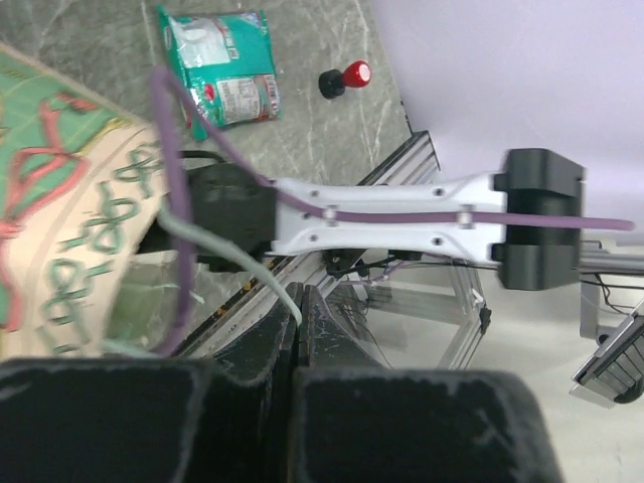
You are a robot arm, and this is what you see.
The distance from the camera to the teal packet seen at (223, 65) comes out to 44.4 cm.
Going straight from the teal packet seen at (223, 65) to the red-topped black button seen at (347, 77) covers 19.6 cm.
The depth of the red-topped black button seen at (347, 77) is 56.7 cm.
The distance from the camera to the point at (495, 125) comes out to 72.8 cm.
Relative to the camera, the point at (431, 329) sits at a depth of 124.0 cm.
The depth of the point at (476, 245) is 25.8 cm.
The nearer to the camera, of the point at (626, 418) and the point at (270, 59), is the point at (270, 59).
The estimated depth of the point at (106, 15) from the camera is 38.9 cm.
